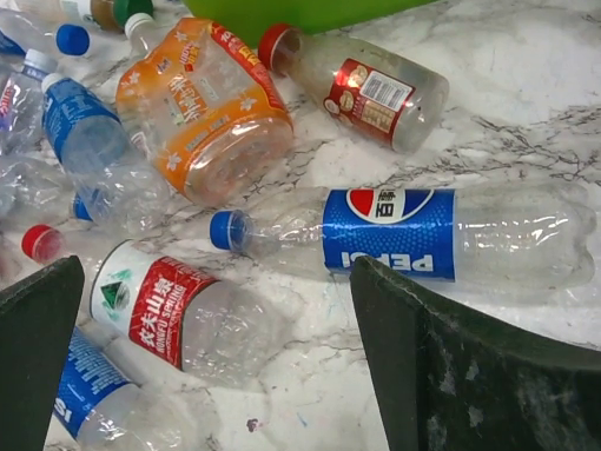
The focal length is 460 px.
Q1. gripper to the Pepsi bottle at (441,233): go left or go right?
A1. right

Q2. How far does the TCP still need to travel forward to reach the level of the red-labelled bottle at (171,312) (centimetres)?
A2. 6.6

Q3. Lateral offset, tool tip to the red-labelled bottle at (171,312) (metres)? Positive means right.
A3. -0.035

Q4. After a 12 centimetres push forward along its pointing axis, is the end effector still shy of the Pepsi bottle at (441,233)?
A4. No.

